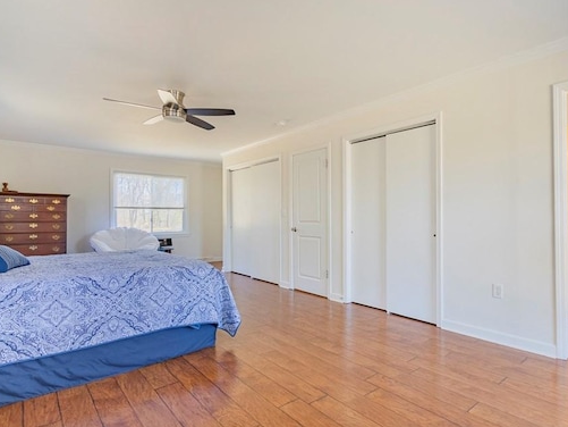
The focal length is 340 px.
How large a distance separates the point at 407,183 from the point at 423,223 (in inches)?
17.7

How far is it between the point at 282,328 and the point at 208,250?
492 centimetres

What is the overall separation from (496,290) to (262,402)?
2122mm

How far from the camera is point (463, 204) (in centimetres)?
298

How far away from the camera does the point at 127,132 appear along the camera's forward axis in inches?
198

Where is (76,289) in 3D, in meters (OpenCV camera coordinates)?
(-1.33, 0.49, 2.26)

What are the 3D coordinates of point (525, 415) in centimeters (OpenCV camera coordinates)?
(131, 109, 175)

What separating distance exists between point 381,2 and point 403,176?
1.88 metres

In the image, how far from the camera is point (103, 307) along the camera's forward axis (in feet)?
7.62

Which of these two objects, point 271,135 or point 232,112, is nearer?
point 232,112

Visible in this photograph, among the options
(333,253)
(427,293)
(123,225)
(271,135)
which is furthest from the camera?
(123,225)

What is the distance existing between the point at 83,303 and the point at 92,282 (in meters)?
0.15

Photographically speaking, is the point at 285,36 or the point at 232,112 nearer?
the point at 285,36

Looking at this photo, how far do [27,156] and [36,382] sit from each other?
5.14m

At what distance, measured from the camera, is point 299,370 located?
2367 millimetres

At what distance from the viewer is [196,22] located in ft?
7.35

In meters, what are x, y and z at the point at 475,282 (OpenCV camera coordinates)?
(1.69, 0.60, 2.90)

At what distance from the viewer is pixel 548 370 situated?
88.3 inches

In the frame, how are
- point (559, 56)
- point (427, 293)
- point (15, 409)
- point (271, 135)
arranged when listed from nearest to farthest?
point (15, 409), point (559, 56), point (427, 293), point (271, 135)

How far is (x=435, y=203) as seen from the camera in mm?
3200

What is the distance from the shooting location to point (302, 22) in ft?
7.27

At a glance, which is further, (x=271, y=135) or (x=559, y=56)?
(x=271, y=135)

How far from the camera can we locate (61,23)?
2283mm
